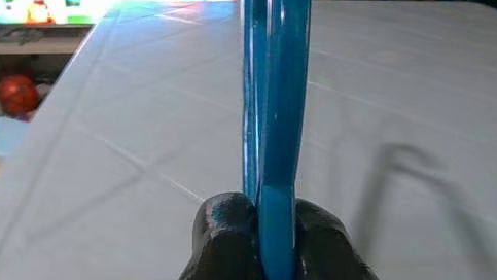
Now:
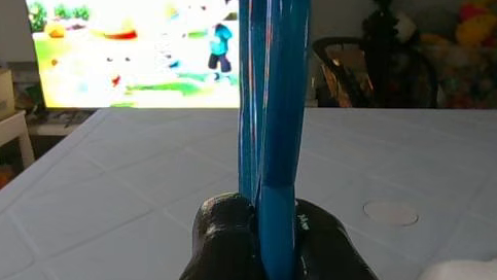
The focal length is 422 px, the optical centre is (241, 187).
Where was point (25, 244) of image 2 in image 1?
[133, 74]
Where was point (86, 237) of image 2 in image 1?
[176, 70]
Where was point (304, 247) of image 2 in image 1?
on the gripper
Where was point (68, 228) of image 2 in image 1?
[158, 66]
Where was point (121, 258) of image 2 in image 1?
[214, 79]
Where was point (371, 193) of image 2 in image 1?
[373, 46]
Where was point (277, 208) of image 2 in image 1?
on the gripper
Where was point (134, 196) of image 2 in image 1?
[193, 50]
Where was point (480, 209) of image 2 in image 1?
[452, 53]
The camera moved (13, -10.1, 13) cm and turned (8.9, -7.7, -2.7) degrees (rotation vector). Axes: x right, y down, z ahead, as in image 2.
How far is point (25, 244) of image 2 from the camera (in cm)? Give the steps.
Match in image 1: (133, 74)
Lens distortion: small
With the camera's turn undone = (133, 74) rotated by (-8.9, 7.7, 2.7) degrees = (198, 140)
Parallax in x = 198 - 25 = 173 px
Pixels from centre = 198 - 241 = -43 px
Depth = (focal length * move right - pixels from centre * move ahead) / parallax = (422 * 13 - (-43) * 13) / 173 = (5486 - (-559)) / 173 = 6045 / 173 = 34.9 cm
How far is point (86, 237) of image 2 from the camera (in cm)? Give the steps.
Match in image 1: (176, 70)
Lens distortion: small
With the camera's turn undone = (176, 70) rotated by (-8.9, 7.7, 2.7) degrees = (238, 138)
Parallax in x = 238 - 86 = 152 px
Pixels from centre = 238 - 241 = -3 px
Depth = (focal length * move right - pixels from centre * move ahead) / parallax = (422 * 13 - (-3) * 13) / 152 = (5486 - (-39)) / 152 = 5525 / 152 = 36.3 cm
